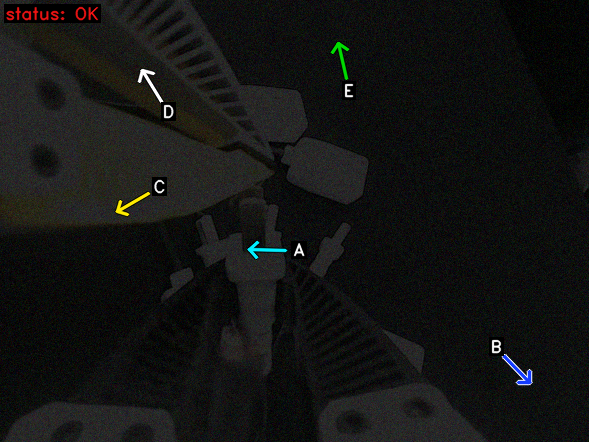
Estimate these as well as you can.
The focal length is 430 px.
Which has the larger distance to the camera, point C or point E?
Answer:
point E
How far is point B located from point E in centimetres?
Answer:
30.3 cm
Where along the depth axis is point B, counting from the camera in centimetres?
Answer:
33.9 cm
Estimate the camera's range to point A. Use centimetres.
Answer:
11.7 cm
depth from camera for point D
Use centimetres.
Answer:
9.9 cm
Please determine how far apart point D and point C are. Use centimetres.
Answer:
4.1 cm
